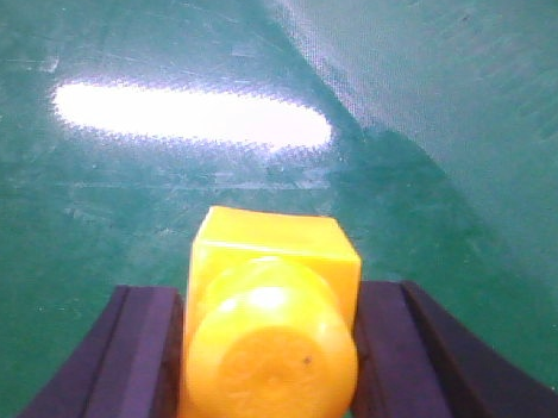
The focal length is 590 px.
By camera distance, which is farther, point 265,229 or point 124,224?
point 124,224

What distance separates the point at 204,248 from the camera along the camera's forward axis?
10.9cm

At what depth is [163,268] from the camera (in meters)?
0.340

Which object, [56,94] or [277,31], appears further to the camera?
[277,31]

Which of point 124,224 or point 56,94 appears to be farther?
point 56,94

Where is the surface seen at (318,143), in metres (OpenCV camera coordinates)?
(0.025, -0.043, 0.380)

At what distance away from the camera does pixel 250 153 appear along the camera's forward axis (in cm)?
37.5

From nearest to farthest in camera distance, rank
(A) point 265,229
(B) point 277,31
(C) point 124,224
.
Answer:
1. (A) point 265,229
2. (C) point 124,224
3. (B) point 277,31

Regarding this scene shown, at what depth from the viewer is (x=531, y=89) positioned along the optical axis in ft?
1.335

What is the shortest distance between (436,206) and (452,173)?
2.7cm

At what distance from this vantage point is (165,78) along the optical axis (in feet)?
1.292

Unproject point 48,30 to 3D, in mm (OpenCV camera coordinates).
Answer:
(-162, -125, 404)

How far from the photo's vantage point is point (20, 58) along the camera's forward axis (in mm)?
392

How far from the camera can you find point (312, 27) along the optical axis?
16.52 inches

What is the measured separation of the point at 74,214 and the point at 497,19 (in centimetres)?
32.8

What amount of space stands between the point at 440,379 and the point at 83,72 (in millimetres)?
360

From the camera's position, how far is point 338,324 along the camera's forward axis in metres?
0.099

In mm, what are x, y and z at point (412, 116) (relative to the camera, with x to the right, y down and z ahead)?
(89, -62, 393)

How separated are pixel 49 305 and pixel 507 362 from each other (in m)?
0.287

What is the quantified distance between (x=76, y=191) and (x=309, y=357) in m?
0.291

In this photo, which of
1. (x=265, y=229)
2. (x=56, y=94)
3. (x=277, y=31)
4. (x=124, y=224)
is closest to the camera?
(x=265, y=229)

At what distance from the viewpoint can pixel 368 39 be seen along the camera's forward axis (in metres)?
0.418

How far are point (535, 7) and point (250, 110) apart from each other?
0.233 metres
